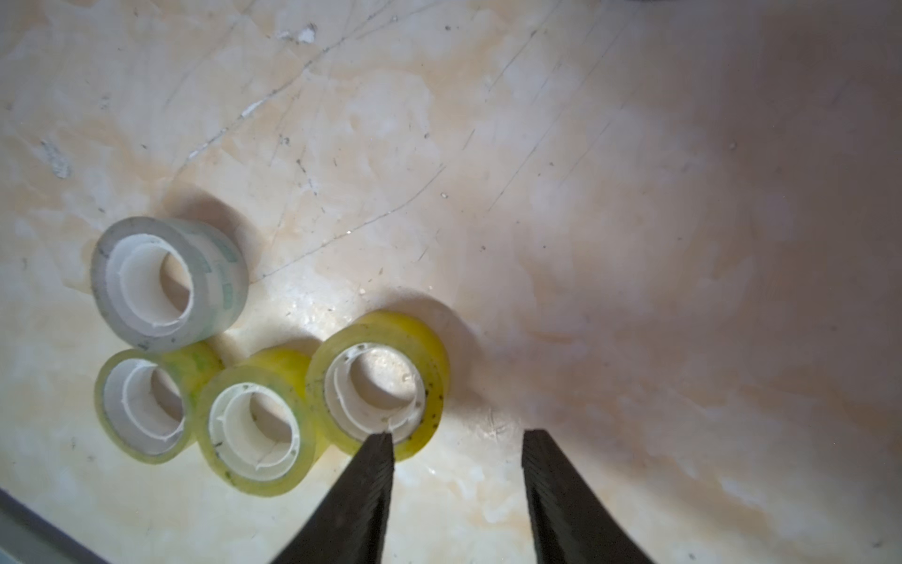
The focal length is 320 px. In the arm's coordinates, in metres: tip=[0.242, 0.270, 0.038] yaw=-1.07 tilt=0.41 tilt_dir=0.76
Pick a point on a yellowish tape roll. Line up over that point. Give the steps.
Yellowish tape roll: at (390, 333)
Where the gripper would land: (461, 411)
Offset right in the image: about -0.023 m
Offset up in the image: about 0.032 m
Image right, in the arm's axes = (cos(yaw), sin(yaw)) = (cos(-1.07), sin(-1.07)) = (0.480, -0.877)
Image up, in the arm's axes = (-sin(yaw), cos(yaw)) = (0.877, 0.480)
Move = offset right * image right + offset up * image up = -0.023 * (0.480, -0.877) + 0.032 * (0.877, 0.480) = (0.017, 0.036) m
Target = tip + move = (0.242, 0.270) + (0.017, 0.036) = (0.259, 0.306) m
Length of the move = sqrt(0.017^2 + 0.036^2) = 0.040 m
Lined up already (within 0.02 m)? 0.040 >= 0.02, so no
